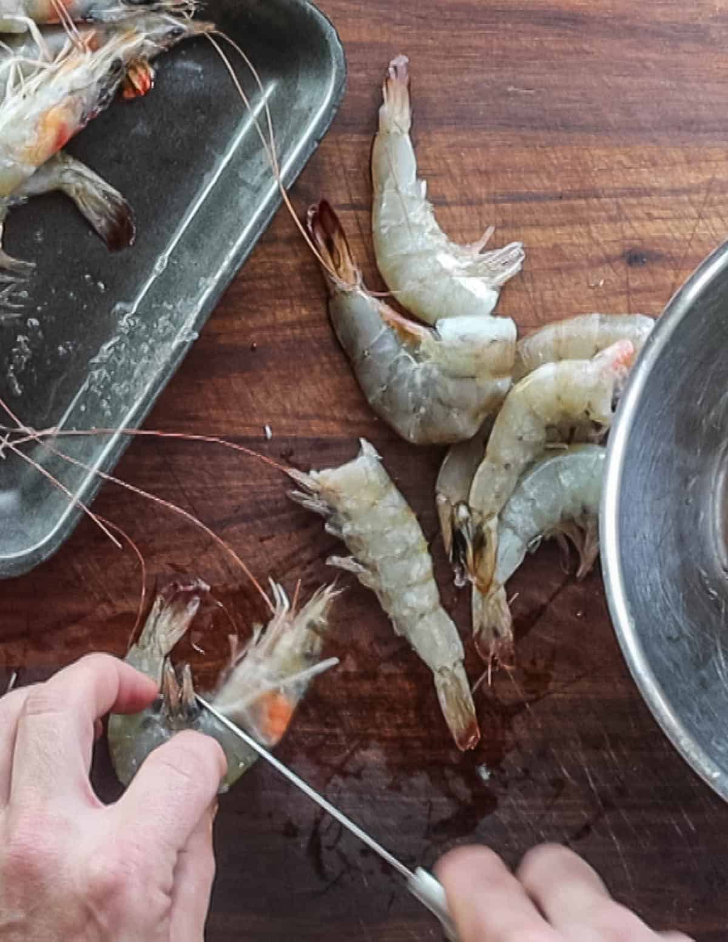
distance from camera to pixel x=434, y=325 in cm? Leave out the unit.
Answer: 48.1
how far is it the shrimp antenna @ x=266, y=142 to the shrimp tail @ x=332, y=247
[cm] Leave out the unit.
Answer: 3.7
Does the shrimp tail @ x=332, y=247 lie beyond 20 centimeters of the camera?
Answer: yes
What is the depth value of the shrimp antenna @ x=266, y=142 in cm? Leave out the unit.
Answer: 47.7
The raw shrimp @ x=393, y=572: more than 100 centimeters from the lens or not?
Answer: no
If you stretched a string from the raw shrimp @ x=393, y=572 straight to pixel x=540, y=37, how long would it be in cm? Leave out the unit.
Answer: 17.0
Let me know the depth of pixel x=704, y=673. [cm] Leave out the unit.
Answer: 45.8
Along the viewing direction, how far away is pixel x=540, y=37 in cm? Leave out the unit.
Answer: 48.3
